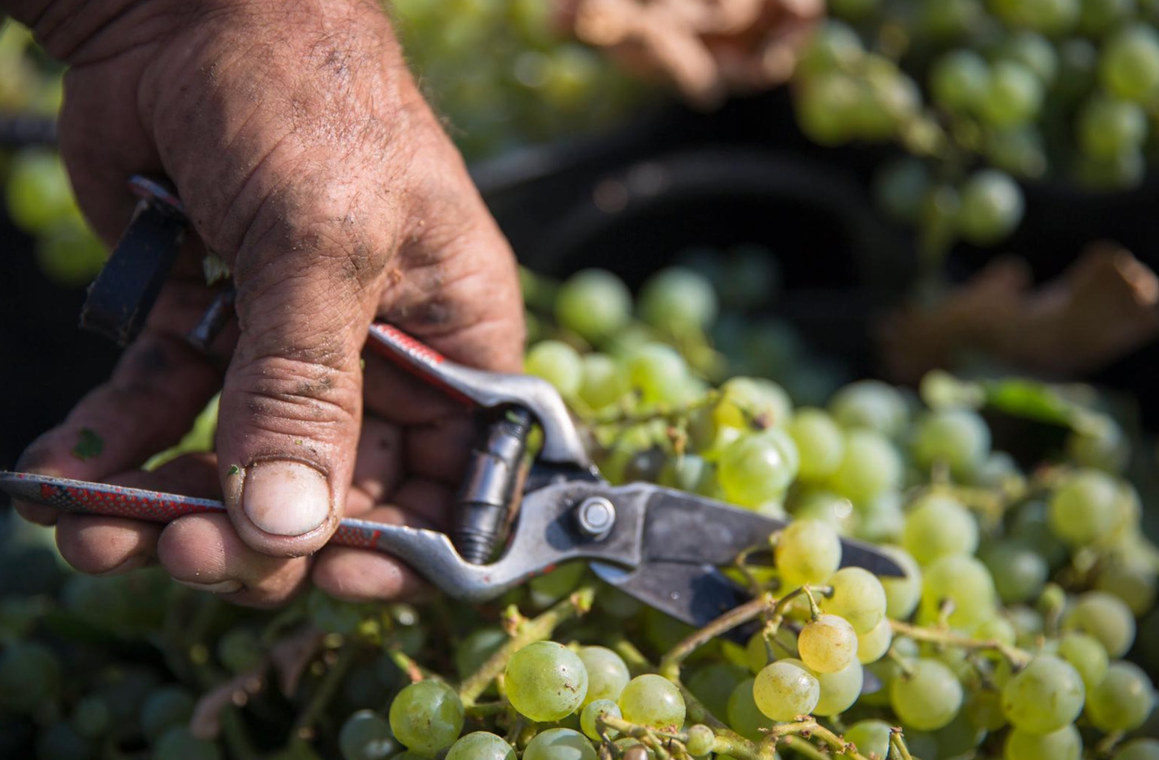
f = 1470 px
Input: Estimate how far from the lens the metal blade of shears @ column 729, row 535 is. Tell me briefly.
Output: Roughly 0.264 m.
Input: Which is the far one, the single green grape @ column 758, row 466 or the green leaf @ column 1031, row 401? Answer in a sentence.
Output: The green leaf is farther.
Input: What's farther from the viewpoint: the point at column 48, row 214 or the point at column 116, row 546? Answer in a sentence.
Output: The point at column 48, row 214, it's more distant.
